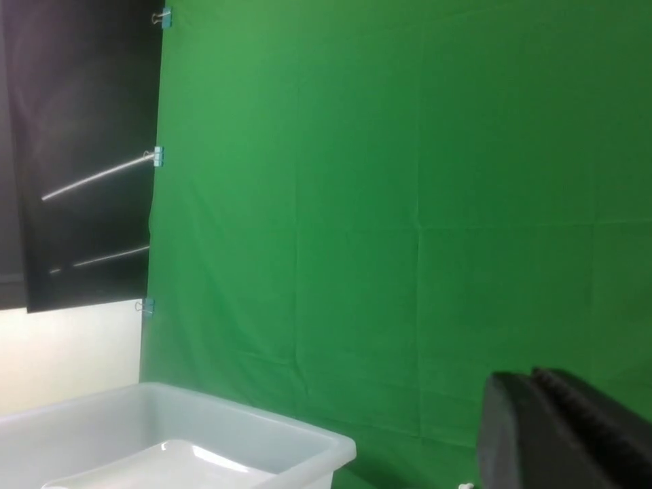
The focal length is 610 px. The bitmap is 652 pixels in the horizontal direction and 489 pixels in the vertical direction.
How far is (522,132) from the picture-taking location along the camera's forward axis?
2.276 feet

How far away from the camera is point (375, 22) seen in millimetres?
798

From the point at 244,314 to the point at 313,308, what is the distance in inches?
5.07

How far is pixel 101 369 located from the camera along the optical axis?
1275 millimetres

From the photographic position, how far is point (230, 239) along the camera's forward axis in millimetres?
935

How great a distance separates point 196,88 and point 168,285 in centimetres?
32.3

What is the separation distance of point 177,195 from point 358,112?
1.167 feet

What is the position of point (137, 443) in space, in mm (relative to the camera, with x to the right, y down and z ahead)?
(-290, 306, 935)

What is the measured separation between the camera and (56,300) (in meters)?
1.071

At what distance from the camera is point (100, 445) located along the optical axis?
0.883 metres

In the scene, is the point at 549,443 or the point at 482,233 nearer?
the point at 549,443

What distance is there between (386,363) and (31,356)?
765mm

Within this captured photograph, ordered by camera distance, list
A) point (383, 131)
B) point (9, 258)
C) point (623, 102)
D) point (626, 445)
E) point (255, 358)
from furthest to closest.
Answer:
point (9, 258)
point (255, 358)
point (383, 131)
point (623, 102)
point (626, 445)

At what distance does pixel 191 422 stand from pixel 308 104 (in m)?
0.492

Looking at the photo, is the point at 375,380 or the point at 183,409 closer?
the point at 375,380

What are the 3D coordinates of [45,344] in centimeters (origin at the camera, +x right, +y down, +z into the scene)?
(-55.3, 19.8, 119.8)

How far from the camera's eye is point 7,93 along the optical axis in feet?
3.363

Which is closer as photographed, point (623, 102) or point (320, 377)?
point (623, 102)

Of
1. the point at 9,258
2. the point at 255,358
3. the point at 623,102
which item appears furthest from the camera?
the point at 9,258

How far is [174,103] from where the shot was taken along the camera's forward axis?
1.007 meters

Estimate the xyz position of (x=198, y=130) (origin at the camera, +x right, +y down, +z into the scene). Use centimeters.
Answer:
(-20.2, -18.2, 97.5)

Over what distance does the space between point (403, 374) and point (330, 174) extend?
0.279 m

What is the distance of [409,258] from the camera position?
2.517 ft
